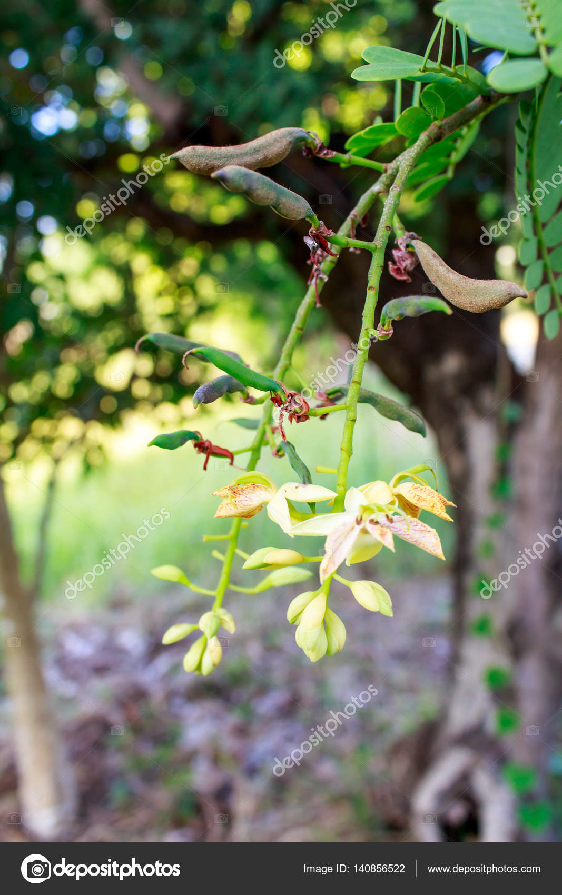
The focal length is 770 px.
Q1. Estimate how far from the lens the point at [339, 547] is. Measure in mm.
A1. 142

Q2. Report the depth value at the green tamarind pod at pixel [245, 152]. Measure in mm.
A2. 155

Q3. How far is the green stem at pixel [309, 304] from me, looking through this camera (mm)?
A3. 170

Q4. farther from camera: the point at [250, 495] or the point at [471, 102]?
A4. point at [471, 102]

